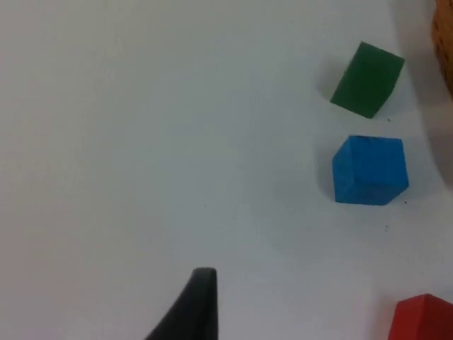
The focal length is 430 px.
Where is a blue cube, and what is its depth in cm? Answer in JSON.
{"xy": [369, 171], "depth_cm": 39.1}
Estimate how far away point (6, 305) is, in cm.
35.6
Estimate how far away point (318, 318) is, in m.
0.38
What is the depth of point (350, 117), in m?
0.47
